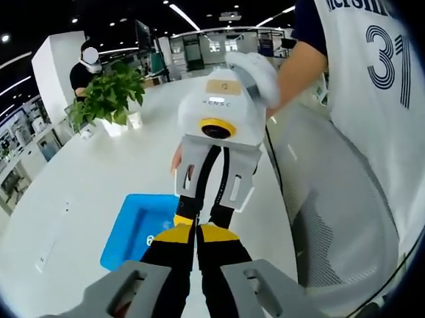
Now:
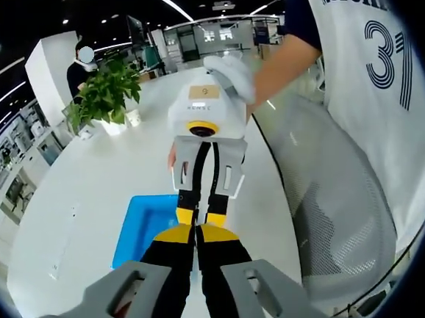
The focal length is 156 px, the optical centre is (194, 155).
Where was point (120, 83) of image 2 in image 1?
[125, 84]
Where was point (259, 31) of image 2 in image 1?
[263, 43]
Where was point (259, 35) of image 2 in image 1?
[263, 48]
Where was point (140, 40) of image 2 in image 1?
[147, 45]
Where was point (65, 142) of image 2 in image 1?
[64, 140]
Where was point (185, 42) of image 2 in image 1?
[190, 51]
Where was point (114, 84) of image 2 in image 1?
[119, 84]
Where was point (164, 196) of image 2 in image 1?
[162, 196]
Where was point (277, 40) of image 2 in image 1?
[281, 53]
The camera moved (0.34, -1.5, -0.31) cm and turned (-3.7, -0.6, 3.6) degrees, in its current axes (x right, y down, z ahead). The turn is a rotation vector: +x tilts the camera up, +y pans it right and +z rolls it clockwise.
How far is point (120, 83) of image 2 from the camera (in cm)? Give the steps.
Match in image 1: (125, 84)
Lens distortion: too large to triangulate
Estimated depth ≈ 53.7 cm
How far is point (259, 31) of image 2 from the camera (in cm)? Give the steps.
Match in image 1: (263, 43)
Lens distortion: too large to triangulate
Estimated depth ≈ 393.4 cm
